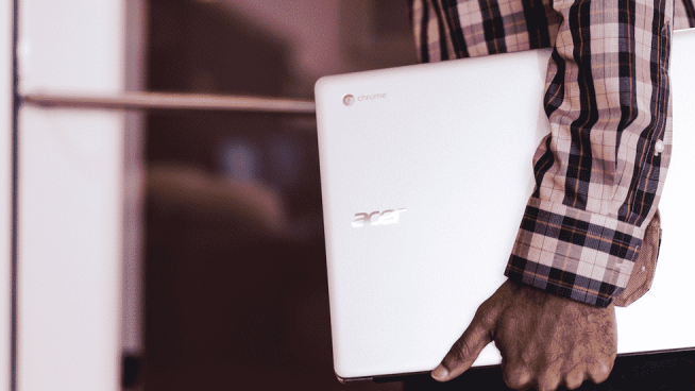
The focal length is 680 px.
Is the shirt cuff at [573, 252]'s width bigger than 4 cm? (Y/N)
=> Y
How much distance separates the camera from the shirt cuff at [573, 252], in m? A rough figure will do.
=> Roughly 0.50 m.
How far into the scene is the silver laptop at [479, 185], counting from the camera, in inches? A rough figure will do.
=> About 22 in.
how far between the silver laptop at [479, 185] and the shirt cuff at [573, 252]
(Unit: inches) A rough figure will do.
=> Close to 4 in.
